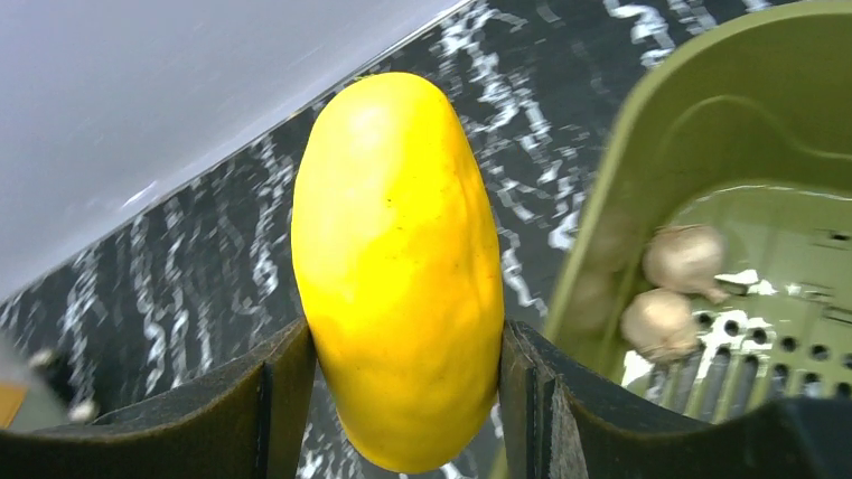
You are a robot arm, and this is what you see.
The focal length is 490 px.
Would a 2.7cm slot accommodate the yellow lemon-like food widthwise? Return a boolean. false
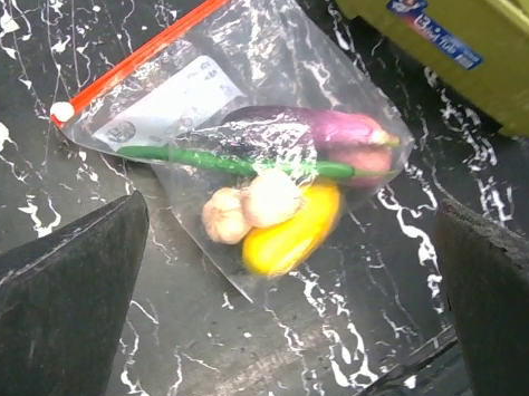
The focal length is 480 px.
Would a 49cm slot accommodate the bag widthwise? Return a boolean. true
